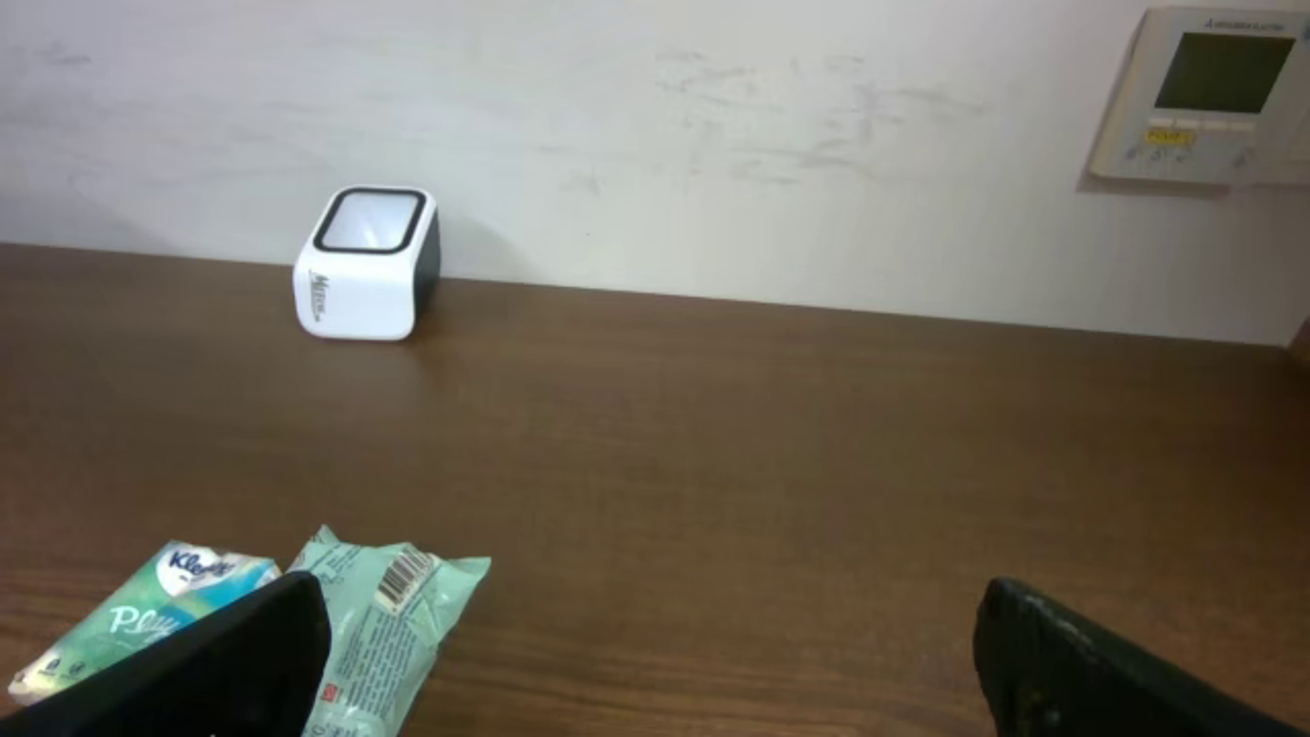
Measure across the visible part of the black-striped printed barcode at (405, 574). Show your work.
Physical size ≈ 2.3 cm
Opposite edges: (385, 599), (423, 553)
Apparent size = √((423 - 385)² + (599 - 553)²) = 60 px
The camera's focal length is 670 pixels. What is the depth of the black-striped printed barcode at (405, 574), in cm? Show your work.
Distance from the camera = focal length · physical size / apparent size = 670 · 2.3 / 60 = 25.7 cm
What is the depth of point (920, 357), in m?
0.560
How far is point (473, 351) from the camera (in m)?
0.521
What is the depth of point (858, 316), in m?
0.624
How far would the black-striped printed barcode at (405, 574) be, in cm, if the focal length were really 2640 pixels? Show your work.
Distance from the camera = focal length · physical size / apparent size = 2640 · 2.3 / 60 = 101.2 cm
